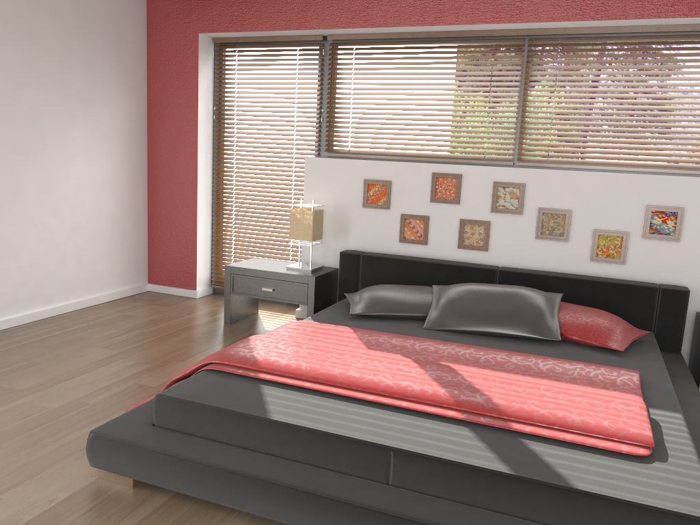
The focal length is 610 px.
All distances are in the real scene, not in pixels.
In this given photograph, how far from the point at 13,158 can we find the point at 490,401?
3.36m

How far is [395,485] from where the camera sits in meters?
1.92

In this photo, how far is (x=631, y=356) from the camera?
2998mm

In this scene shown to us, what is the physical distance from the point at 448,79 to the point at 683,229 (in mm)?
1789

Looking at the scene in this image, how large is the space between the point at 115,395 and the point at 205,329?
122cm

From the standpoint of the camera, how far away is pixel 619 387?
2471 mm

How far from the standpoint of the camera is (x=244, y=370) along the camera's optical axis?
247cm

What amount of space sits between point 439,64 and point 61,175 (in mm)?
2747

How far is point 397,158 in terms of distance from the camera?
4.41 meters

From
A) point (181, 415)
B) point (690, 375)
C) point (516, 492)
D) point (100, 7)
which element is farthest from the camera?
point (100, 7)

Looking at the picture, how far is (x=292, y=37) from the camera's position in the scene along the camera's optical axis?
180 inches

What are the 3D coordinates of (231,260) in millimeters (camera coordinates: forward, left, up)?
(5076, 993, 14)

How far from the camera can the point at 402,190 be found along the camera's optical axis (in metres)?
4.16

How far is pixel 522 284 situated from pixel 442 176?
884mm

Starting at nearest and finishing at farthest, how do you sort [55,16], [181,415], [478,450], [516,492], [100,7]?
[516,492]
[478,450]
[181,415]
[55,16]
[100,7]

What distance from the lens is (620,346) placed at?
3.02 m

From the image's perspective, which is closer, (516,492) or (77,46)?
(516,492)

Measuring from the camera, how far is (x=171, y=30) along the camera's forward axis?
15.7 ft

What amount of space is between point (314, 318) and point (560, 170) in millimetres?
1785

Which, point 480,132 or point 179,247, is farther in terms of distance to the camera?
point 179,247

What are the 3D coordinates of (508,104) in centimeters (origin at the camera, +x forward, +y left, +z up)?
(410, -107, 107)

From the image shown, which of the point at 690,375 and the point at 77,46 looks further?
the point at 77,46

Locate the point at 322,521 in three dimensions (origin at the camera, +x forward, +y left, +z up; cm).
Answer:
(186, 8, -79)
